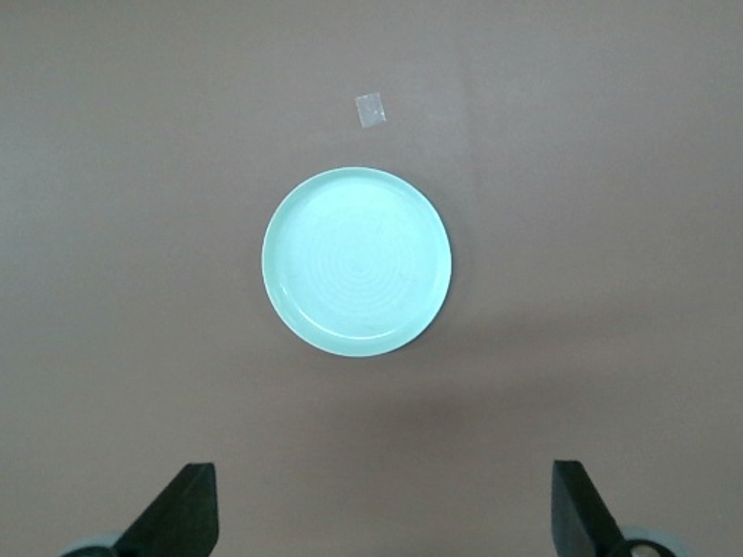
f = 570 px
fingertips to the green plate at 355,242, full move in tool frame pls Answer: 55 mm to the left, 44 mm up, 399 mm forward.
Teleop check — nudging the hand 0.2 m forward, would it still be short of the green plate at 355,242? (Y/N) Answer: Y.
